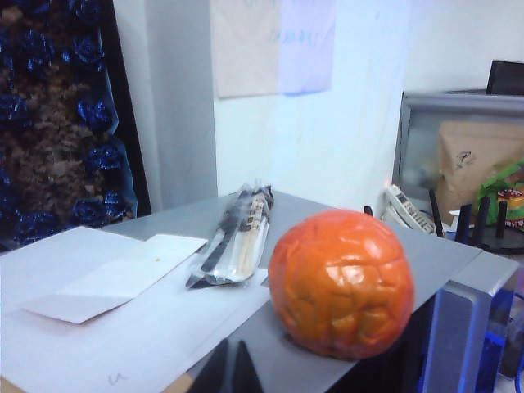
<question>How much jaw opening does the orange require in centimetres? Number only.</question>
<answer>7.0</answer>
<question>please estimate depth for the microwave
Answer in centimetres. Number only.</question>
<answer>27.7</answer>
